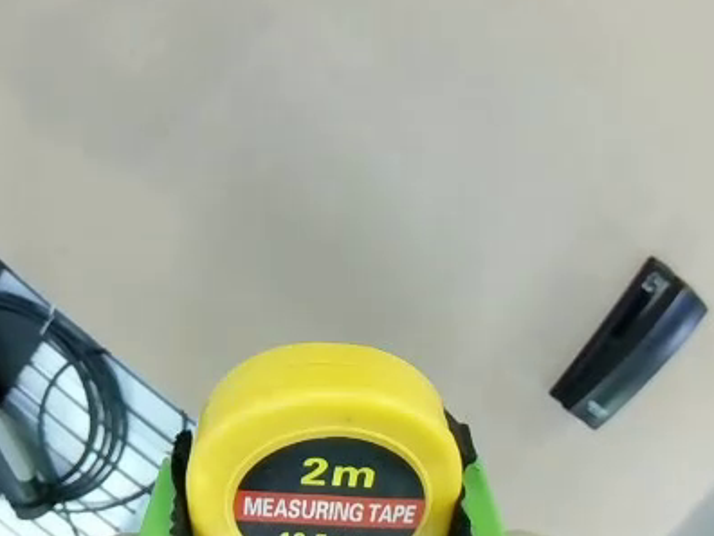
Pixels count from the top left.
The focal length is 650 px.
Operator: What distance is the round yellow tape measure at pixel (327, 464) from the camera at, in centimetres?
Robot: 11.5 cm
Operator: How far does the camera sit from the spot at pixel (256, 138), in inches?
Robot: 15.4 in
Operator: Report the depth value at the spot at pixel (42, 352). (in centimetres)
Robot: 54.8 cm
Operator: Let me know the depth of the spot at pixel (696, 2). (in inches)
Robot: 15.3 in
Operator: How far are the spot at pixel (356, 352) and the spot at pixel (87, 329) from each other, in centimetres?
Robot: 33.3 cm
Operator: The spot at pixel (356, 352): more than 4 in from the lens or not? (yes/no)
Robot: yes
